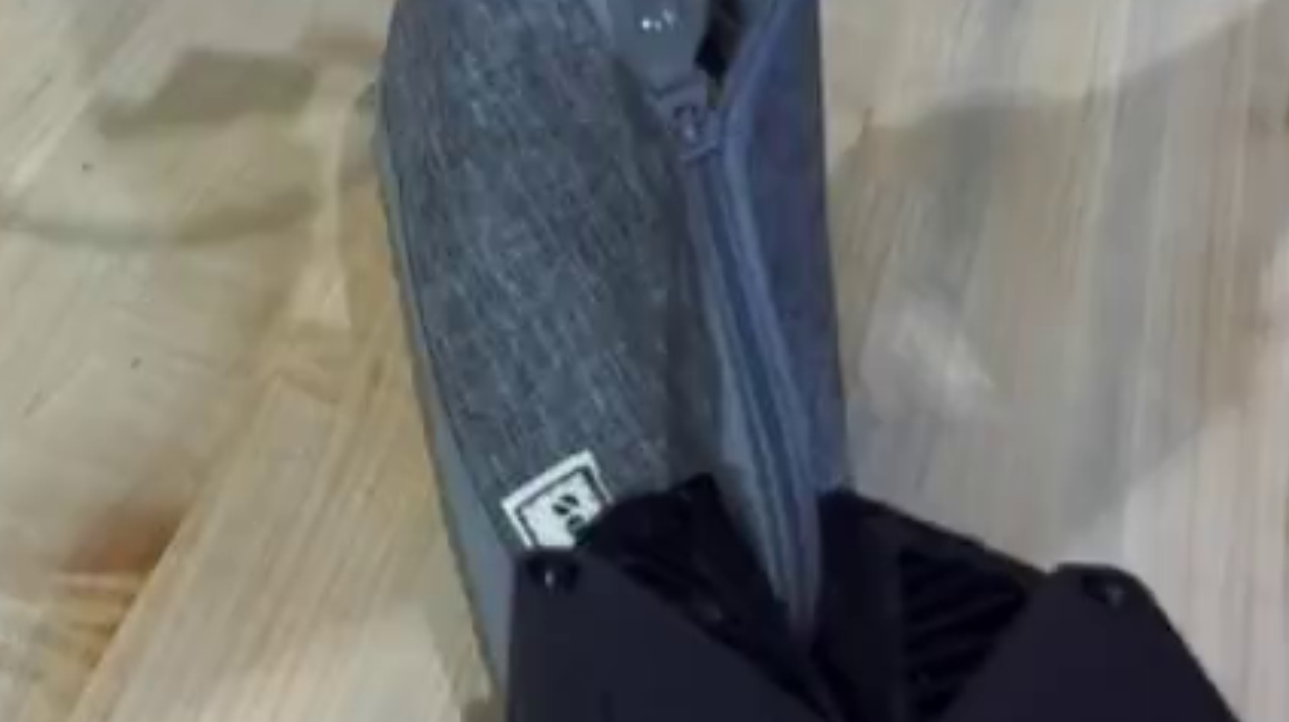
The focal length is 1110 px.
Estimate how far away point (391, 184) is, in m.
0.257
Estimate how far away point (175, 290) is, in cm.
28.5
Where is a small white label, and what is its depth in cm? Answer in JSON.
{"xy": [562, 501], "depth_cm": 21.7}
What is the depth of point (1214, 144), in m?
0.339
